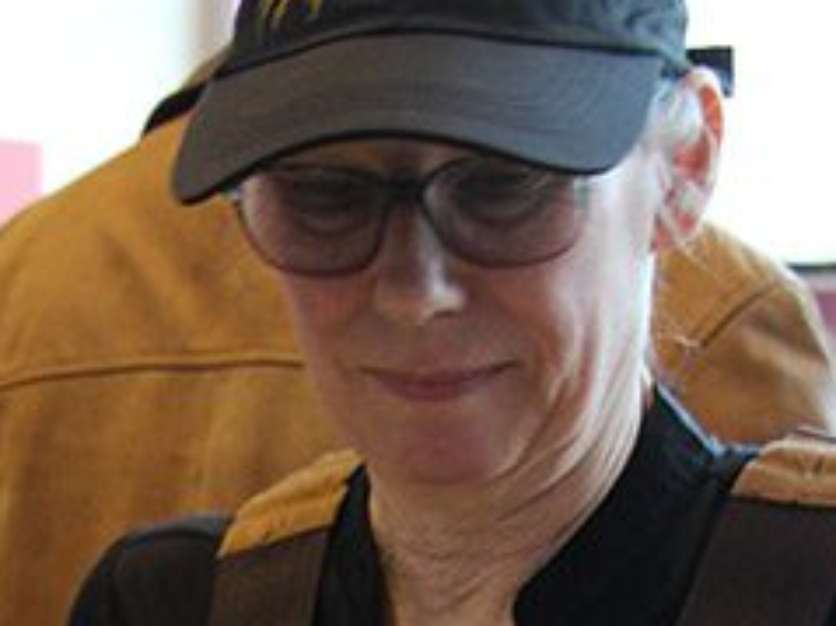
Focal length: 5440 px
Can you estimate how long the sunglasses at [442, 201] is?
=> approx. 0.14 meters
